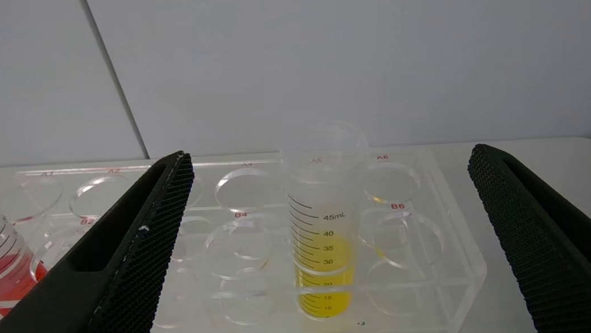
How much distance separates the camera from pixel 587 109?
0.304 meters

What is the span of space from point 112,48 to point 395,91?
0.210 meters

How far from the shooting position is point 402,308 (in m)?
0.196

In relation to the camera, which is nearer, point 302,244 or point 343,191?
point 343,191

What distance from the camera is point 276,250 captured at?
0.220m

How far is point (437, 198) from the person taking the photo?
0.178 m

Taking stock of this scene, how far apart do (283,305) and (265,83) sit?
0.162m

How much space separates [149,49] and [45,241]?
0.144 meters

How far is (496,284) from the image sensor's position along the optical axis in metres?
0.216

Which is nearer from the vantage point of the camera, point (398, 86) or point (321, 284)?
point (321, 284)

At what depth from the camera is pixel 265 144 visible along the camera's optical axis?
317 millimetres

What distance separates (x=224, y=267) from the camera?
0.716ft

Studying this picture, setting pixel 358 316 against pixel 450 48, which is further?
pixel 450 48

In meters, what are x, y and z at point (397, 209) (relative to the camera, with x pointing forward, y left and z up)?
(0.202, -0.057, -0.024)

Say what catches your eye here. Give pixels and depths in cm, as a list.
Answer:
- yellow tube (324, 242): 13.6 cm

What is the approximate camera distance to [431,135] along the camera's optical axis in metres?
0.318

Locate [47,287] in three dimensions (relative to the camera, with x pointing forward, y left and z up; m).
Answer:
(0.072, 0.049, -0.024)

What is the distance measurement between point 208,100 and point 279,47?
71mm
